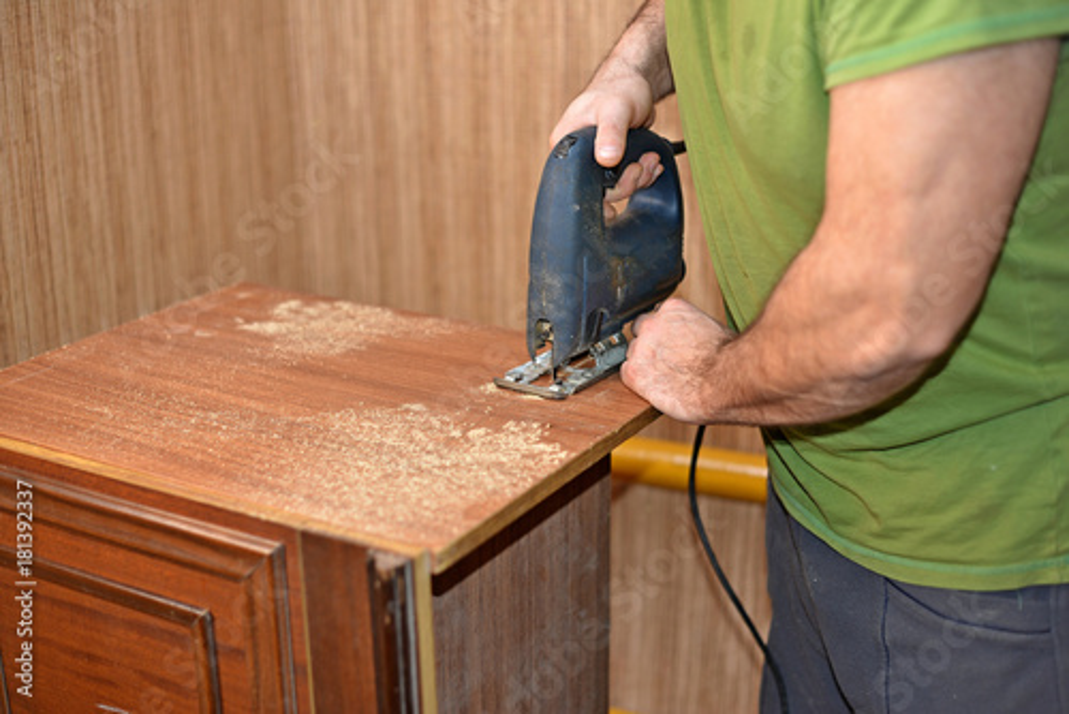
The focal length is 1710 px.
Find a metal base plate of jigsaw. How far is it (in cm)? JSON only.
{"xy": [567, 373], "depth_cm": 117.3}
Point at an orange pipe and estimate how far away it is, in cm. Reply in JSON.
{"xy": [678, 462], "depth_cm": 157.7}
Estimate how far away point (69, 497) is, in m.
1.049
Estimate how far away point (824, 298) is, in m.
0.942
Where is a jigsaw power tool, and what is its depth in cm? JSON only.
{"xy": [595, 264], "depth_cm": 111.7}
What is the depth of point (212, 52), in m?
1.522
